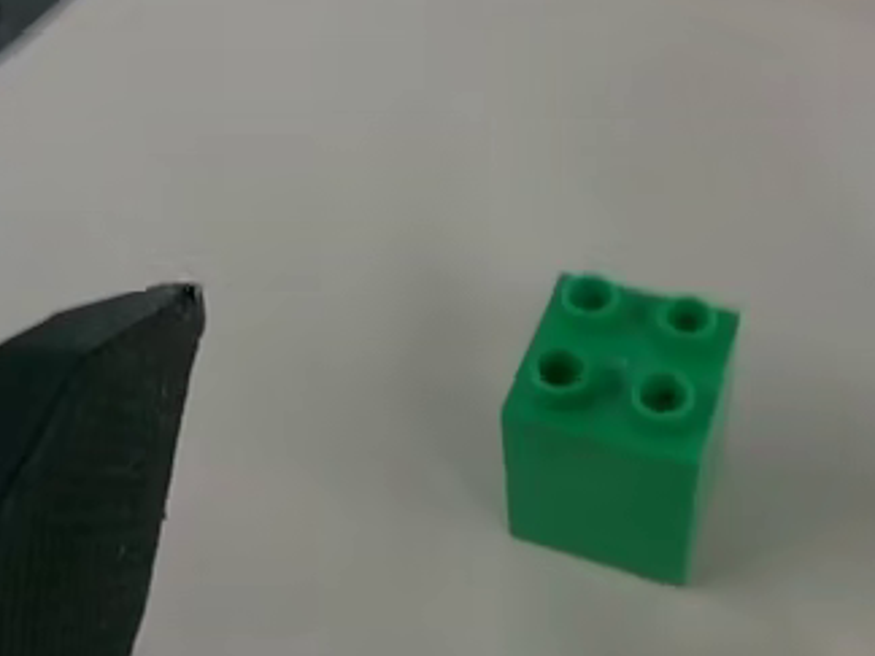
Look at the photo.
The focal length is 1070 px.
* **approx. length of the green cube:** 0.042 meters
* **distance camera to the green cube:** 0.149 meters
* **the green cube width:** 0.029 meters
